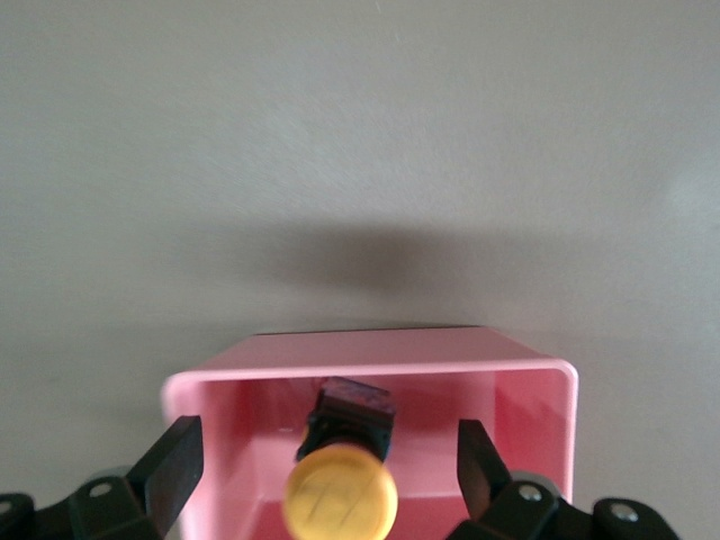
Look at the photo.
**Question:** Before grasping the pink-red box at column 371, row 366, should you move the gripper right?
**Answer:** Yes

**Question:** At what distance from the camera does the pink-red box at column 371, row 366 appear in inches? A rough figure will do.
**Answer:** 6

**Question:** Check the distance from my fingertips to the yellow button at column 341, row 494. Give it in inches. A rough figure will do.
**Answer:** 1

**Question:** Q: Based on the wrist camera image, which vertical direction must the end effector shift to point directly at the pink-red box at column 371, row 366?
**Answer:** up

